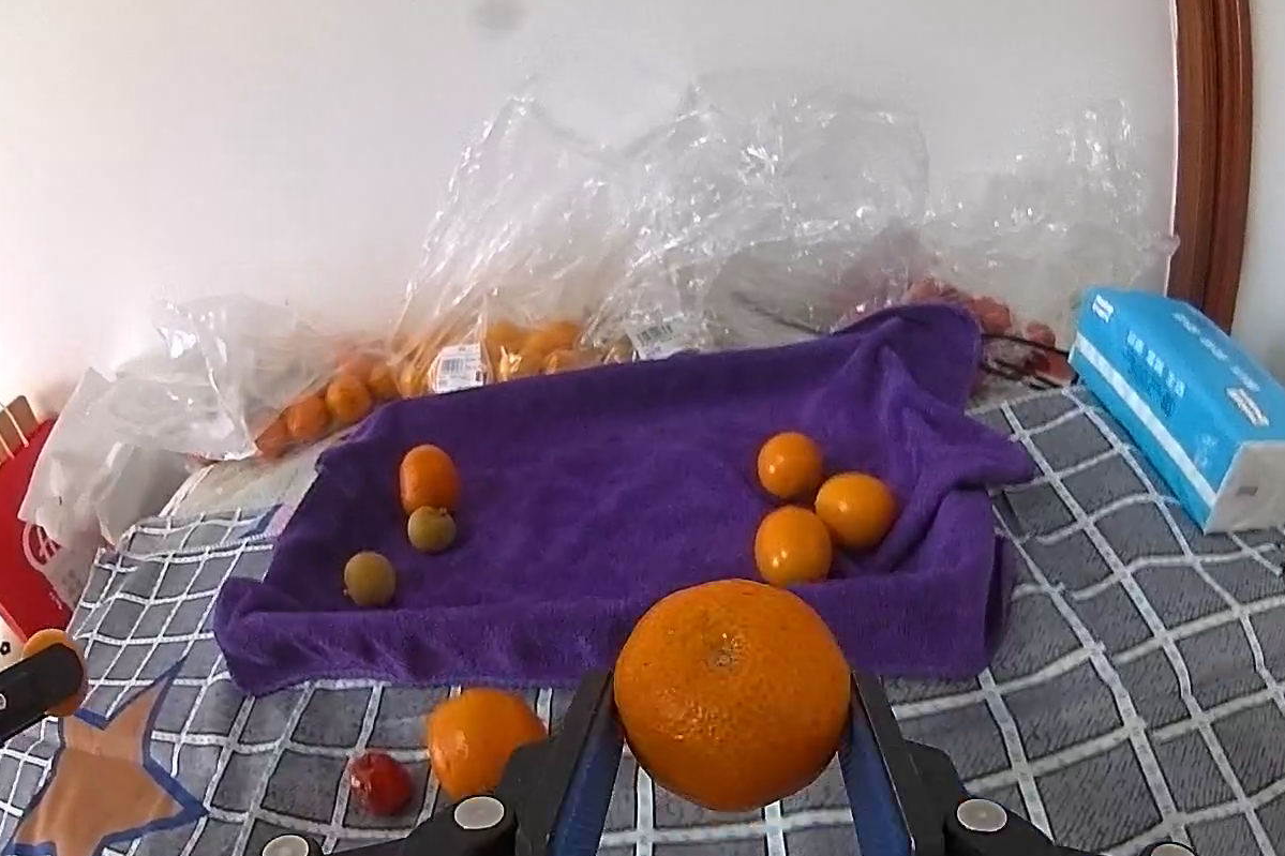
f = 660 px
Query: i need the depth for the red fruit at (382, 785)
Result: around 20.3 cm
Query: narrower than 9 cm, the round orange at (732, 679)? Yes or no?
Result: yes
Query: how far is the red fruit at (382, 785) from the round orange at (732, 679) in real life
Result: around 17.8 cm
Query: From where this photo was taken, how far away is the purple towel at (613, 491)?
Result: around 33.9 cm
